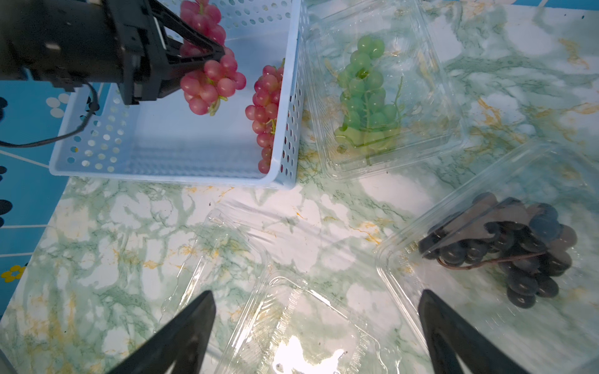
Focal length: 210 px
Give the horizontal offset in the image from the fingertips to the container at (373, 141). Answer in a sentence. Answer: To be in line with the container at (373, 141), the fingertips should slide 0.069 meters to the right.
Gripper-frame vertical error to the container at (373, 141)? Answer in a sentence. Answer: For the arm to point straight at the container at (373, 141), its up/down shift in the gripper's own frame is 0.022 meters up.
Exercise: find the lateral displacement from the fingertips to the pale blue perforated basket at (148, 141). Answer in a sentence. Answer: The lateral shift required before the jaws line up with the pale blue perforated basket is 0.278 meters to the left.
How far forward until the jaws are level with the container at (373, 141)? Answer in a sentence. Answer: Measured along the approach axis, the fingertips are short of the container at (373, 141) by 0.171 meters.
What is the remaining forward travel for the fingers to reach the pale blue perforated basket? Answer in a sentence. Answer: Projected onto the approach axis, the distance from the fingertips to the pale blue perforated basket comes to 0.280 meters.
